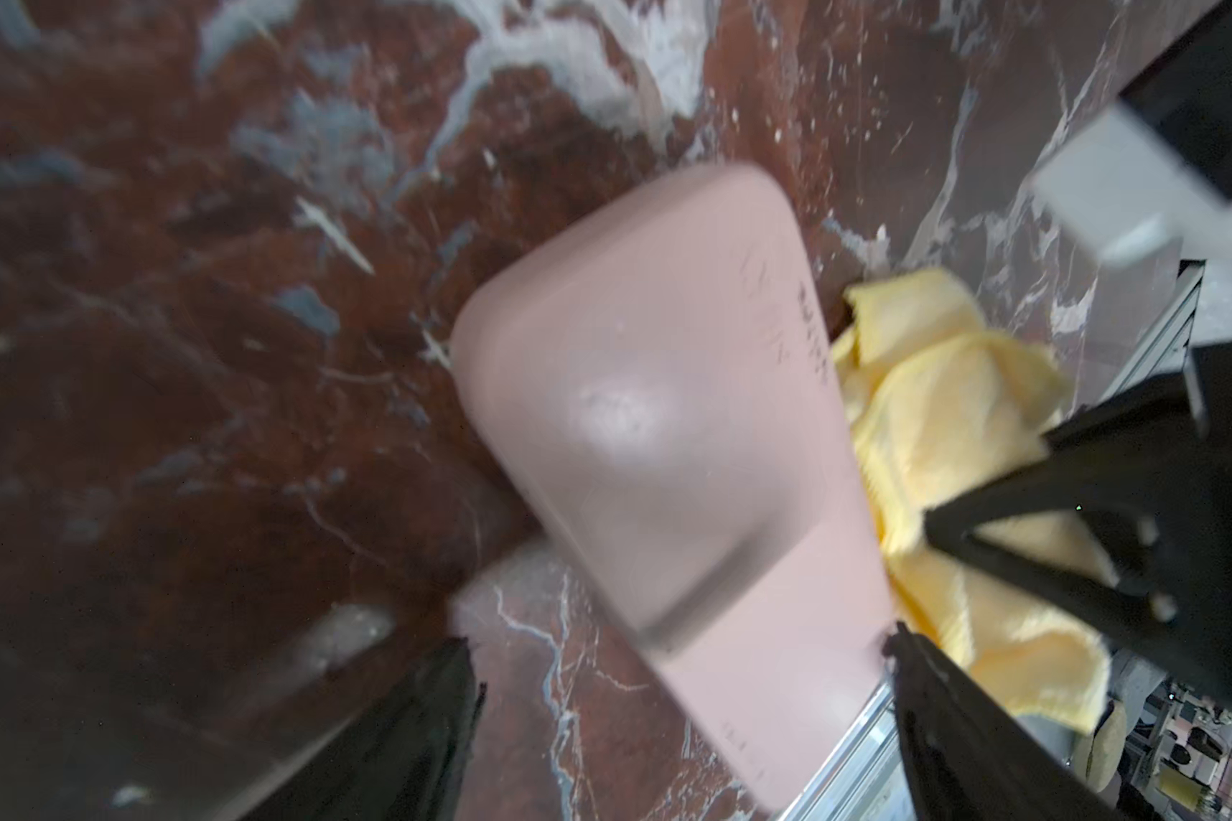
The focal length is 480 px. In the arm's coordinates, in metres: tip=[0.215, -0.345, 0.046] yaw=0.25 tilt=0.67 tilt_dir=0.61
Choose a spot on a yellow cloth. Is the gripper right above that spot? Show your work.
Yellow cloth: at (953, 395)
Where the gripper would land: (603, 574)
Offset right in the image ≈ 0.111 m
Offset up in the image ≈ 0.033 m
Image right, in the arm's axes = (cos(yaw), sin(yaw)) = (cos(0.25), sin(0.25)) = (0.969, 0.247)
Image up, in the arm's axes = (-sin(yaw), cos(yaw)) = (-0.247, 0.969)
Move = offset right × image right + offset up × image up = 0.111 × (0.969, 0.247) + 0.033 × (-0.247, 0.969) = (0.099, 0.059) m
Target = tip + move = (0.215, -0.345) + (0.099, 0.059) = (0.314, -0.286) m
Distance to move = √(0.099² + 0.059²) = 0.115 m
Lined up (within 0.02 m)? 0.115 ≥ 0.02, so no
